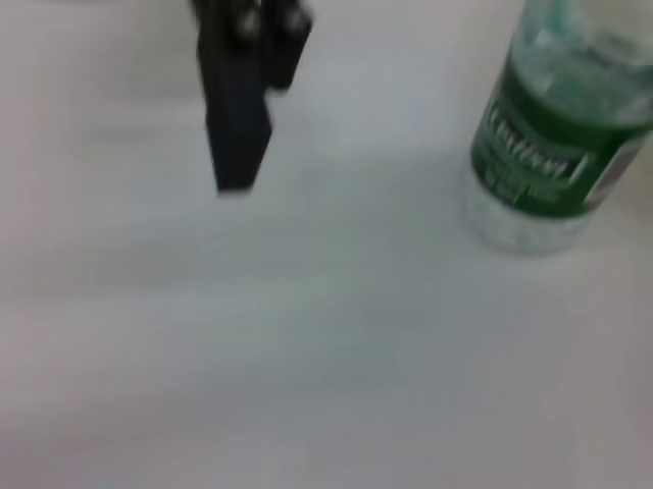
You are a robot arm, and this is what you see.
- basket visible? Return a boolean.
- false
- the depth at the bottle?
- ~8.4 inches
- What's the range from the camera to pixel (390, 433)?
- ~8.9 inches
- Estimate the true distance between pixel (155, 158) and pixel (144, 402).
- ~4.5 inches
